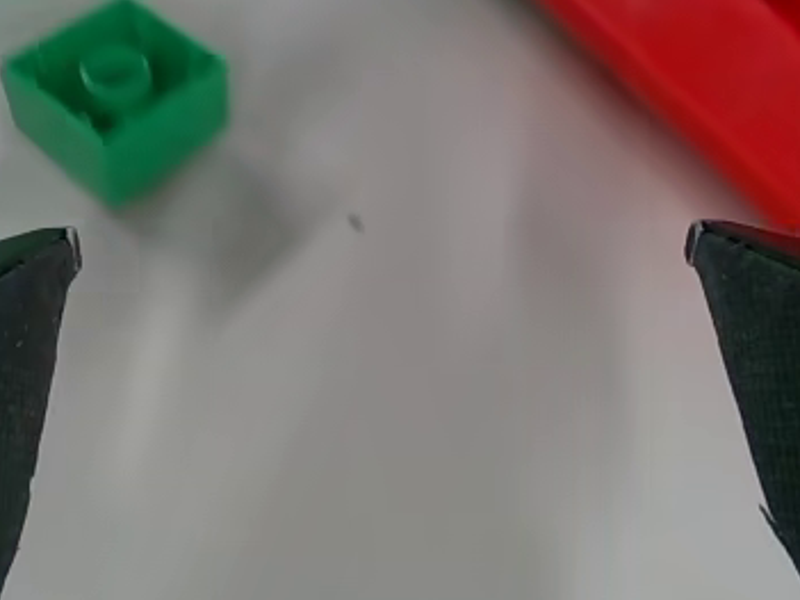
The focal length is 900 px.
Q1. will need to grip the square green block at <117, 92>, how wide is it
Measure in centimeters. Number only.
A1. 3.6

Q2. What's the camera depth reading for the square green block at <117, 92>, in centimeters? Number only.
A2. 17.0

